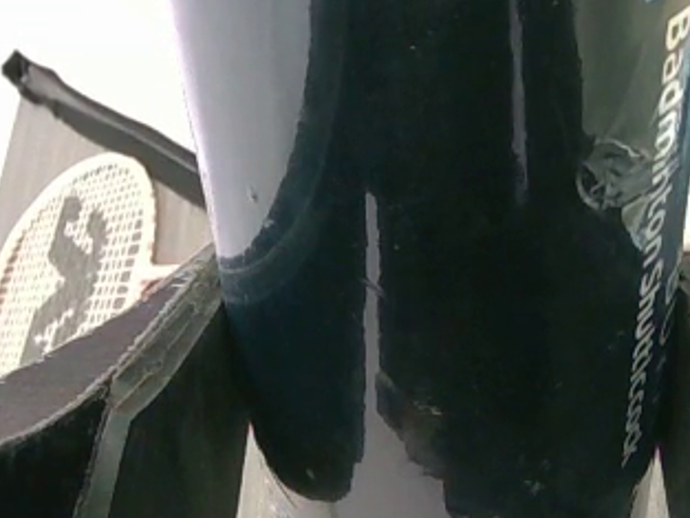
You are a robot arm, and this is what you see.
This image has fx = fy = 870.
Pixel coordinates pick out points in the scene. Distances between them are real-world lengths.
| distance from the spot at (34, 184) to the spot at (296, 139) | 0.755 m |
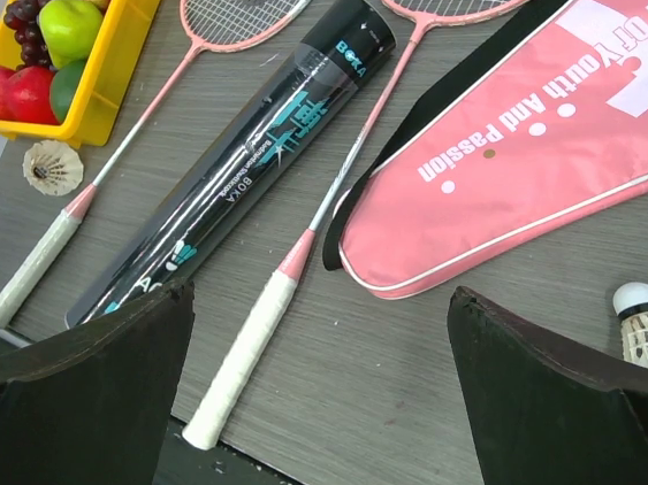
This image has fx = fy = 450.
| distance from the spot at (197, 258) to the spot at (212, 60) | 0.248 m |
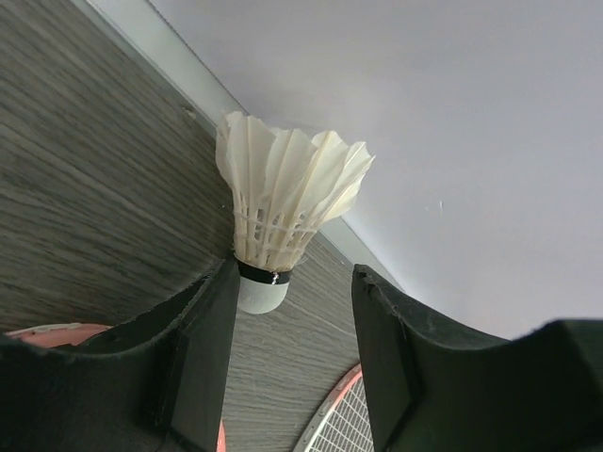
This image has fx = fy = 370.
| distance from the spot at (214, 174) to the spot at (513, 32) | 0.115 m |
